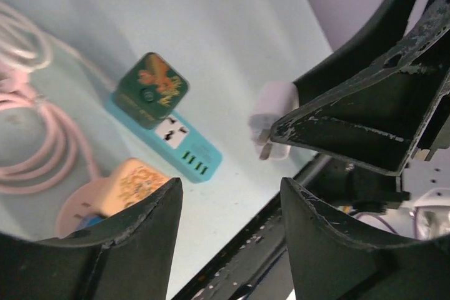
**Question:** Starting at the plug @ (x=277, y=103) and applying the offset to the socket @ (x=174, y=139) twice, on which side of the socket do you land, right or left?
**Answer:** left

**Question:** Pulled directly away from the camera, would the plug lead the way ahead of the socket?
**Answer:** no

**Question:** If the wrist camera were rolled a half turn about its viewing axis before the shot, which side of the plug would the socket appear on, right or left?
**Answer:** right

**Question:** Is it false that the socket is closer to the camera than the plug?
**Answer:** yes

